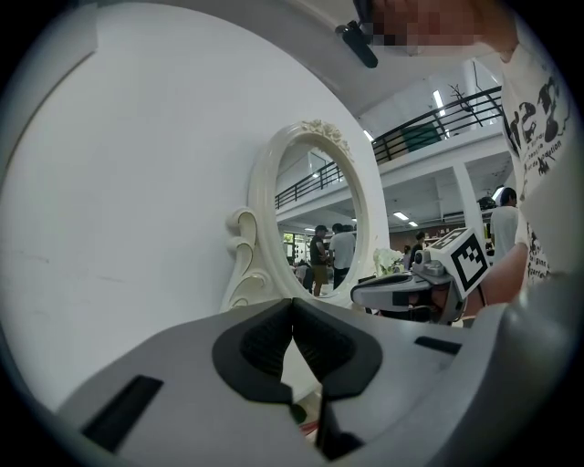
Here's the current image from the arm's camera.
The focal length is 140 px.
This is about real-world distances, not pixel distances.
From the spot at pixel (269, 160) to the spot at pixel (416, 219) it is 6.243 m.
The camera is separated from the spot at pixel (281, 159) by 0.349 m.
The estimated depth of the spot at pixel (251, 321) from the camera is 0.070 m.
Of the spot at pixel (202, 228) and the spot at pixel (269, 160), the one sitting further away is the spot at pixel (269, 160).
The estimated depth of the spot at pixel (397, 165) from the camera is 2.206 m.
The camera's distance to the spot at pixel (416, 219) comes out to 4.237 m.
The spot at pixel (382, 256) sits 0.611 m from the camera.
